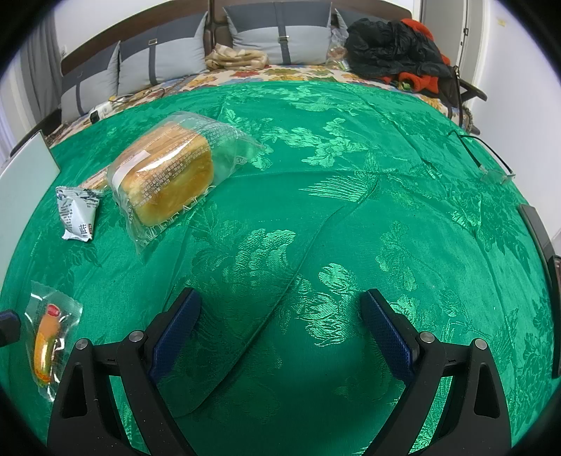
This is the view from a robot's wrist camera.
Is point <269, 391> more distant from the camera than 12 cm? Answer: No
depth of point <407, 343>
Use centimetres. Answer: 6.2 cm.
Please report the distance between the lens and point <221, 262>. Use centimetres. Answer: That's 12.9 cm.
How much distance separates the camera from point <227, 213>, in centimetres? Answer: The camera is 15.2 cm from point <227, 213>.
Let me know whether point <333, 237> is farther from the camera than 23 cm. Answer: No
